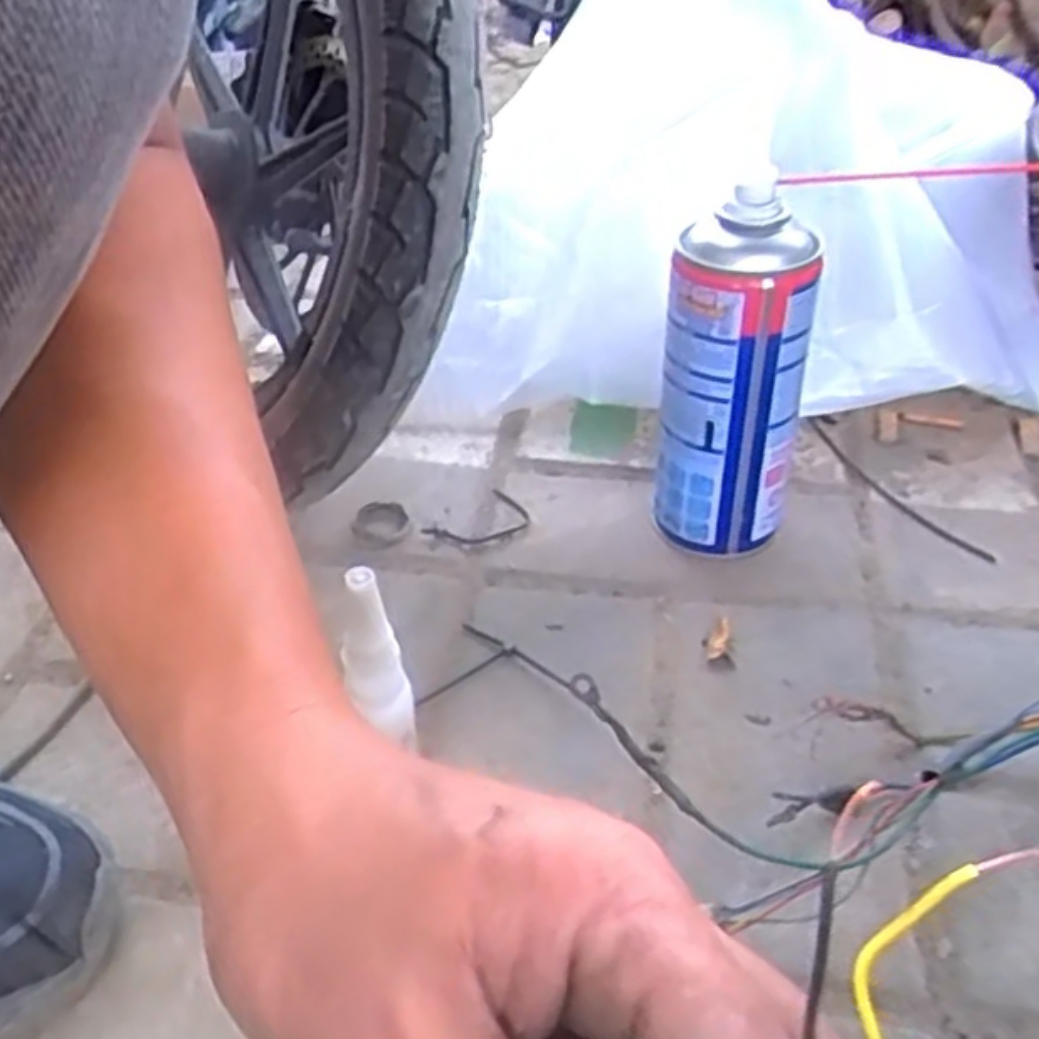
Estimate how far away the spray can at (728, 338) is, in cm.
49.2
